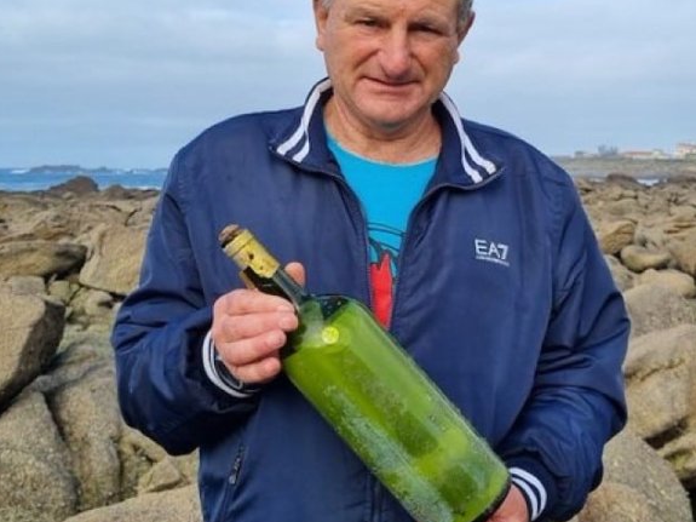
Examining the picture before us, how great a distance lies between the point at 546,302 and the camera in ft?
8.18

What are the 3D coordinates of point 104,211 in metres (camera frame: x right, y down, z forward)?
(-6.15, -1.26, 26.37)

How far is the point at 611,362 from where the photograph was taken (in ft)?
8.40

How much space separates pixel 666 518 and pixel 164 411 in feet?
12.4

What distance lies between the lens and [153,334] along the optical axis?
241cm

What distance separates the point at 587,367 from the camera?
8.32 feet

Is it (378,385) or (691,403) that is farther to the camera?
(691,403)

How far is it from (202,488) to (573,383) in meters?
0.94

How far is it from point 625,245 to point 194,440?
14.2m

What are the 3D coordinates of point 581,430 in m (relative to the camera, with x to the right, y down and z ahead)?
(0.55, 0.40, 2.41)

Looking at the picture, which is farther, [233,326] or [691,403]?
[691,403]

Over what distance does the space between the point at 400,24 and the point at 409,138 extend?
0.33 m

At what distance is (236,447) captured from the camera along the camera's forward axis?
2410 mm

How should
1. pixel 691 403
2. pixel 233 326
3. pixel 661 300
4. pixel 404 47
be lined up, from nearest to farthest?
1. pixel 233 326
2. pixel 404 47
3. pixel 691 403
4. pixel 661 300

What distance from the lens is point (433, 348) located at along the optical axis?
2396 millimetres

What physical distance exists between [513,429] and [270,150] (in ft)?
2.90

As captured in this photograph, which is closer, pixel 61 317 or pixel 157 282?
pixel 157 282

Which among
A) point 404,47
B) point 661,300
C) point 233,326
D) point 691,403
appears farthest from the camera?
point 661,300

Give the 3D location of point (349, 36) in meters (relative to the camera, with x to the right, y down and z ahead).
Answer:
(0.00, -0.53, 2.45)

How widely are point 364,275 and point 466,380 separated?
0.34 metres

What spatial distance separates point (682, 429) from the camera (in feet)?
20.9

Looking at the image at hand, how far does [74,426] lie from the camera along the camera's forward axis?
6.55m

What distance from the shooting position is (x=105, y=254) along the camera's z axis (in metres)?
11.5
